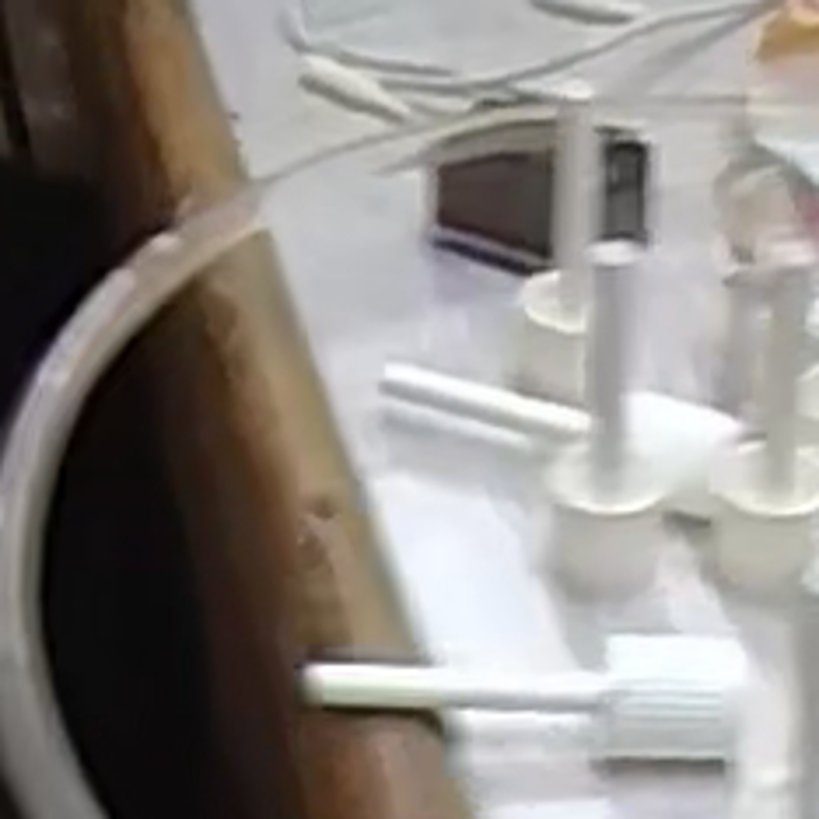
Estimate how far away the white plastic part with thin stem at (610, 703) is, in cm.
37.9
